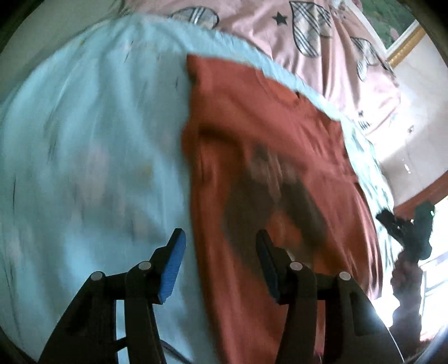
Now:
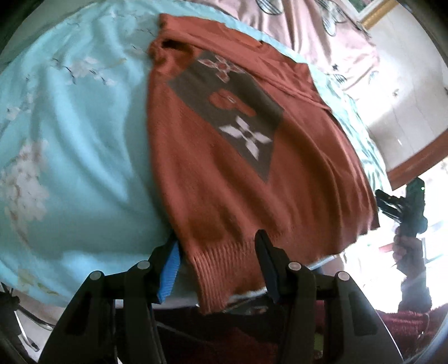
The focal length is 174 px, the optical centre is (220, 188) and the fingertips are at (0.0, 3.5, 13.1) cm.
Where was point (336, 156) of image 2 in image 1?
[358, 248]
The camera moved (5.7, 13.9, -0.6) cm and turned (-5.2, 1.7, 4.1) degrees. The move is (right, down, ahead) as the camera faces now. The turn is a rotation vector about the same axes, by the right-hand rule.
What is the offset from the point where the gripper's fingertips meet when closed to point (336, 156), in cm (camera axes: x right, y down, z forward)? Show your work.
Same point in image 1: (358, 248)
Lens distortion: too large to triangulate
Depth ≈ 24.6 cm
Right of the camera ≈ 20.0 cm
Down from the camera ≈ -5.6 cm
Offset = (right, down, depth) - fingertips = (20.0, -5.6, 24.6) - (0.0, 3.5, 13.1) = (20.0, -9.1, 11.5) cm
Is that point where the fingertips would close? no
